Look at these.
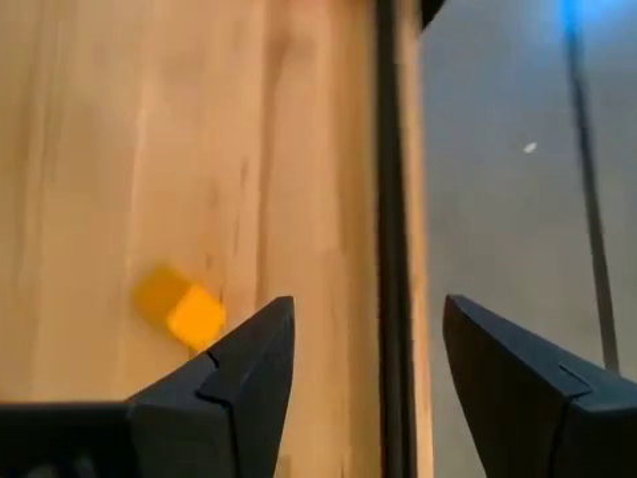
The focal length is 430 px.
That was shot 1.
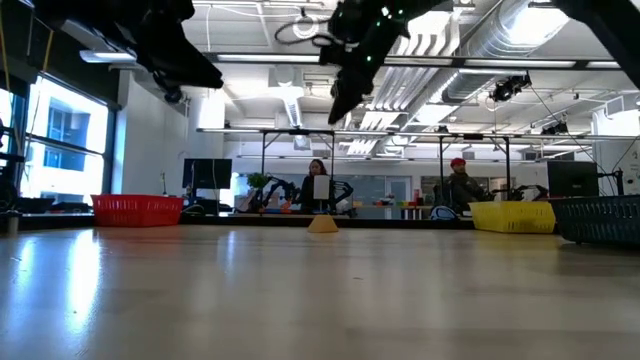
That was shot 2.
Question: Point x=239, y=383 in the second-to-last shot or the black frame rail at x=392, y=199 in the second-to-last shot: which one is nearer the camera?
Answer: Point x=239, y=383 in the second-to-last shot

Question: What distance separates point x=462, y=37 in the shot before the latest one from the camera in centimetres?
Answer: ~161 centimetres

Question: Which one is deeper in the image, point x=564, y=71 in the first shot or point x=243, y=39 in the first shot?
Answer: Point x=564, y=71 in the first shot

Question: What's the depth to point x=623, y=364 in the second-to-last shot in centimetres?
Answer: ~156 centimetres

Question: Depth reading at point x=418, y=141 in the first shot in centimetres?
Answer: ~37 centimetres

